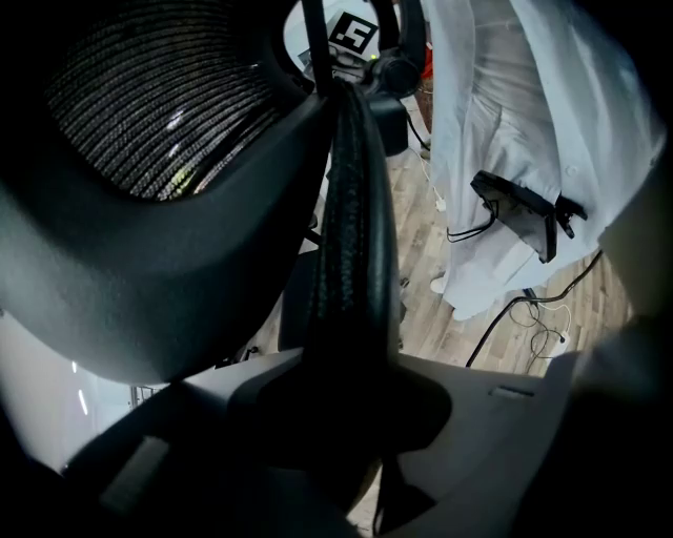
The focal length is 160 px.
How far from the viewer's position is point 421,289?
929 mm

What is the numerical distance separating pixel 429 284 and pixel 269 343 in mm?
1442

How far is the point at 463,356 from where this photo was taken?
69.0cm

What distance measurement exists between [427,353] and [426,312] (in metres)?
0.244

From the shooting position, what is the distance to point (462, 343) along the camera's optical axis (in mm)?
719

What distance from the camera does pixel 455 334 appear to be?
752 mm

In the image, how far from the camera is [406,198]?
3.881 feet

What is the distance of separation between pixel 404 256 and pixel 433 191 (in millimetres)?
629

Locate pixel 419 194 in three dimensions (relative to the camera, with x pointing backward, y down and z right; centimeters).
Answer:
(-113.9, -60.5, 66.9)

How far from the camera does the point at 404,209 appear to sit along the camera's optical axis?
115.7cm

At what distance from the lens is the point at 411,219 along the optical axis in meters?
1.106

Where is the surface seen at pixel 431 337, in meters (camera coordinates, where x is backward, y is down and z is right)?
(-0.808, 0.405, 0.557)

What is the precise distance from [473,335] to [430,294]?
358 millimetres

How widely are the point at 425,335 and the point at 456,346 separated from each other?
19.8 centimetres

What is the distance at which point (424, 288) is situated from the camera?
36.26 inches

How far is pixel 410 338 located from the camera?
0.858 meters

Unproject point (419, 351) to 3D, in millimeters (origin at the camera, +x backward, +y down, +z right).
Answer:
(-812, 487, 484)
